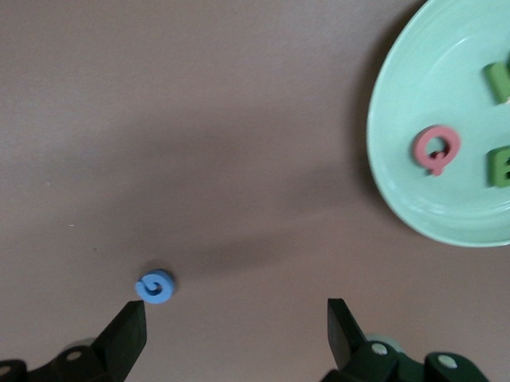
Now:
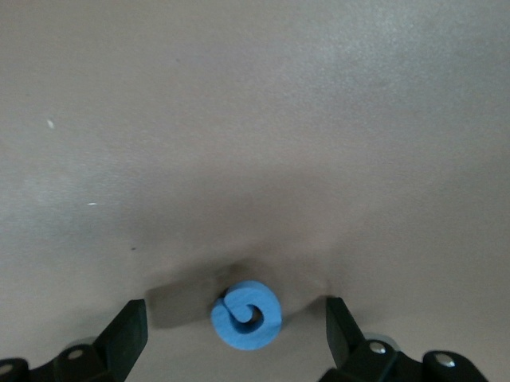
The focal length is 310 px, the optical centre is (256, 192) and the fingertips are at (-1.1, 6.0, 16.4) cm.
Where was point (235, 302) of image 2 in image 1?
[147, 280]
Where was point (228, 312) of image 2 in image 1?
[143, 285]
